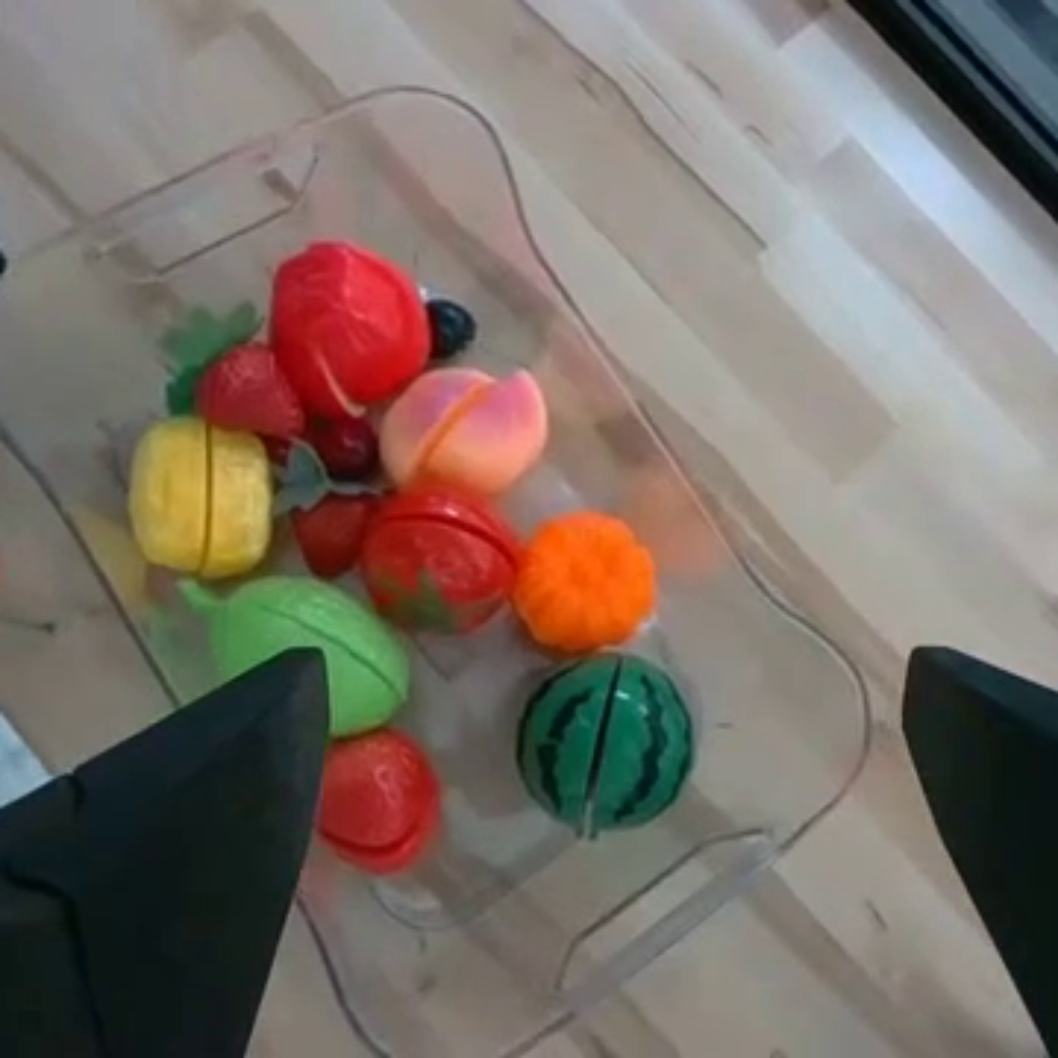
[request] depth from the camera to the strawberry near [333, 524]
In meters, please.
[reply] around 0.328 m
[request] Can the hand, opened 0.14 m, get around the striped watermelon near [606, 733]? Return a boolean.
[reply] true
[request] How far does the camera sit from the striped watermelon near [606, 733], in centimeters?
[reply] around 30.9 cm
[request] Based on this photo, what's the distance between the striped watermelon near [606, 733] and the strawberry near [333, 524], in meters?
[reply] around 0.116 m
